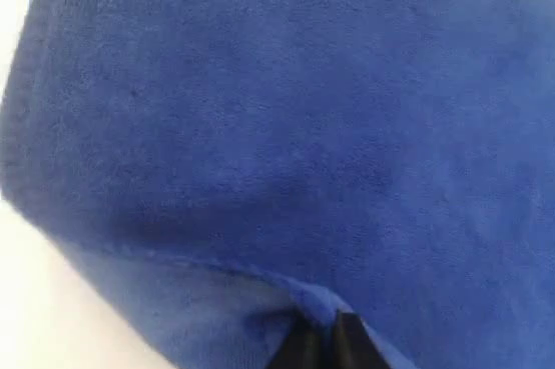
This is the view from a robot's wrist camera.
- What side-to-side motion aligns the claw with the blue towel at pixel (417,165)? Measure in cm.
- 3.7 centimetres right
- How far should I advance the hand so its fingertips are level with the blue towel? Measure in cm.
- 8.6 centimetres
- Tell me whether the hand should shift up or down, as the wrist camera sees it, to point at the blue towel.
- Up
